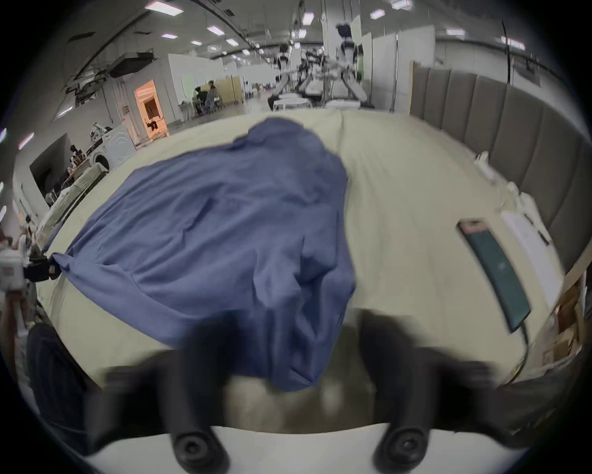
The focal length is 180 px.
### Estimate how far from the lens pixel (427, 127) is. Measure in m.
Approximately 0.541 m

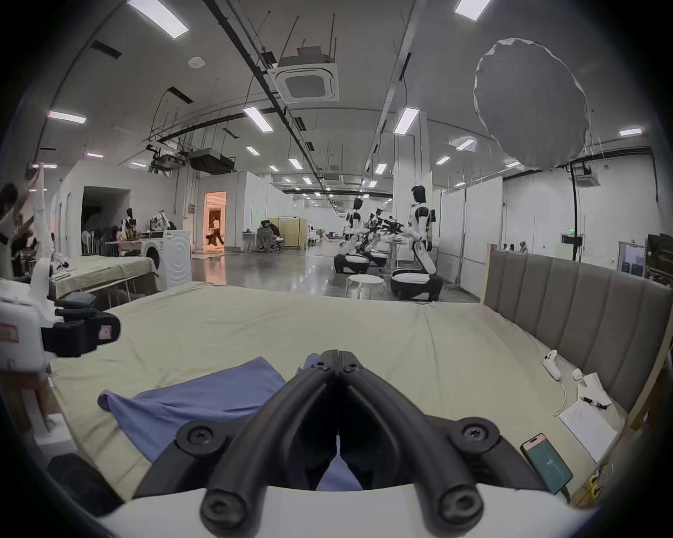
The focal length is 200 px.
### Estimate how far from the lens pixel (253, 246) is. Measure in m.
Approximately 7.224 m

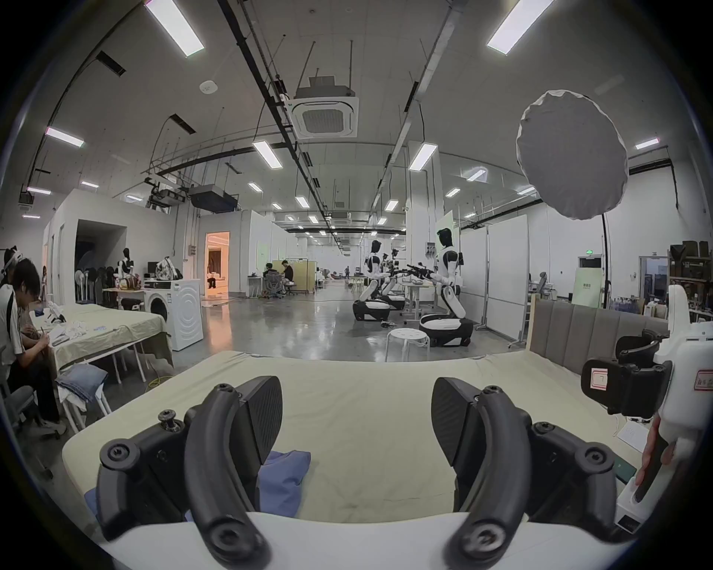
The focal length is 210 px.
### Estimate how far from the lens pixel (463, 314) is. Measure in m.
Approximately 2.617 m

